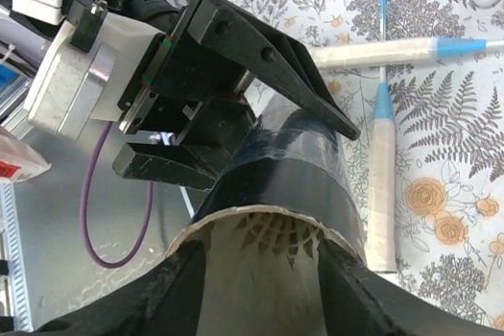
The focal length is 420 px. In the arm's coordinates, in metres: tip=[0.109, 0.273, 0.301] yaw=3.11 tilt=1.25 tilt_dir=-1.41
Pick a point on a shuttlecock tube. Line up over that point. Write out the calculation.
Shuttlecock tube: pixel (279, 205)
Where the gripper would land: (298, 261)
Offset right in the picture ~ 0.020 m (measured in the arm's xy plane; from this camera angle, the point appears left of the landing spot)
Offset up in the picture ~ 0.006 m
Picture right, in the arm's axes = (cos(yaw), sin(yaw)) = (cos(3.11), sin(3.11)) = (-1.000, 0.032)
Picture up, in the arm's axes = (-sin(yaw), cos(yaw)) = (-0.032, -1.000)
Move = offset right * picture right + offset up * picture up = 0.020 * (-1.000, 0.032) + 0.006 * (-0.032, -1.000) = (-0.020, -0.005) m
Target = tip + move = (0.109, 0.273) + (-0.020, -0.005) = (0.089, 0.268) m
Length of the move = sqrt((-0.020)**2 + (-0.005)**2) = 0.021 m
Lined up before the move (within 0.02 m)? 0.021 >= 0.02, so no
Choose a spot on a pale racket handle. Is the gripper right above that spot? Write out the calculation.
Pale racket handle: pixel (381, 252)
Where the gripper would land: (298, 261)
Offset right in the picture ~ -0.020 m (measured in the arm's xy plane; from this camera angle, the point appears right of the landing spot)
Offset up in the picture ~ 0.046 m
Picture right, in the arm's axes = (cos(yaw), sin(yaw)) = (cos(3.11), sin(3.11)) = (-1.000, 0.032)
Picture up, in the arm's axes = (-sin(yaw), cos(yaw)) = (-0.032, -1.000)
Move = offset right * picture right + offset up * picture up = -0.020 * (-1.000, 0.032) + 0.046 * (-0.032, -1.000) = (0.019, -0.047) m
Target = tip + move = (0.109, 0.273) + (0.019, -0.047) = (0.128, 0.226) m
Length of the move = sqrt(0.019**2 + (-0.047)**2) = 0.051 m
Lined up (within 0.02 m)? 0.051 >= 0.02, so no
